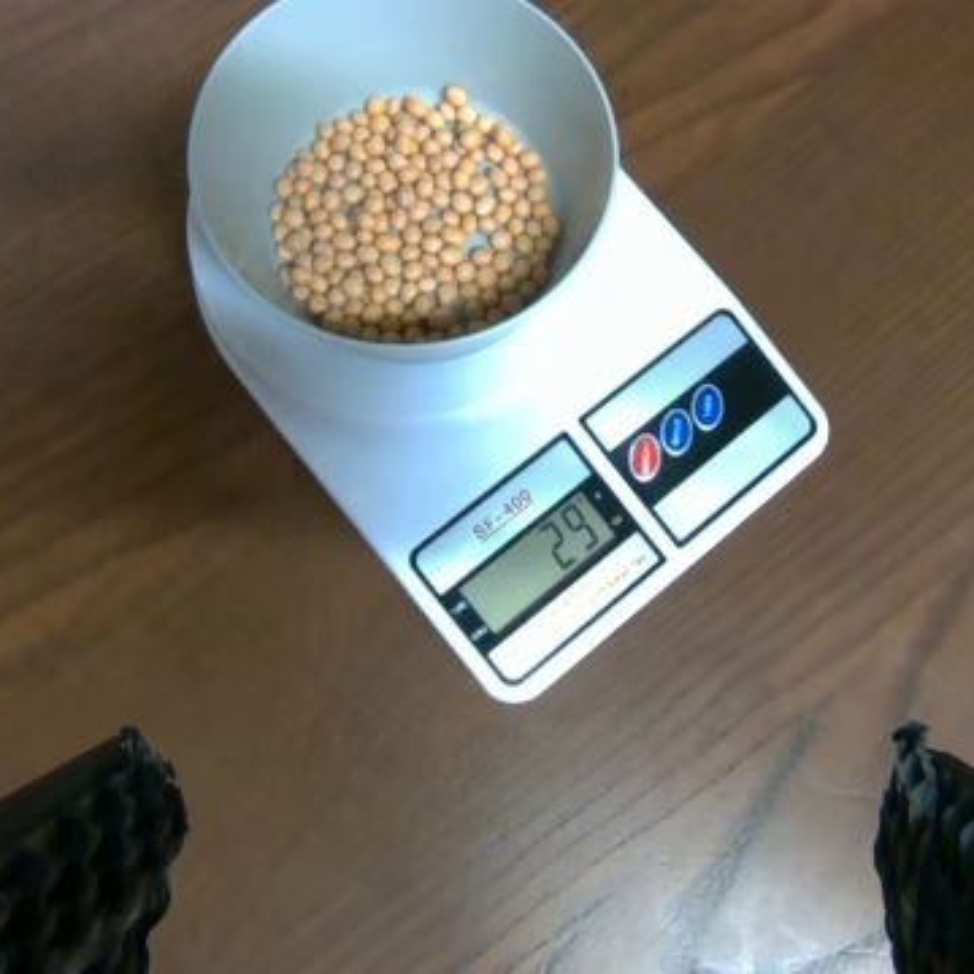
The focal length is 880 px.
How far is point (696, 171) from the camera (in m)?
0.343
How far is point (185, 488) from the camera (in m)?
0.305
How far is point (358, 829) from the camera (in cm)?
28.7
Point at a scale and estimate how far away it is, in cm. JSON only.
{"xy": [545, 455], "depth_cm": 29.5}
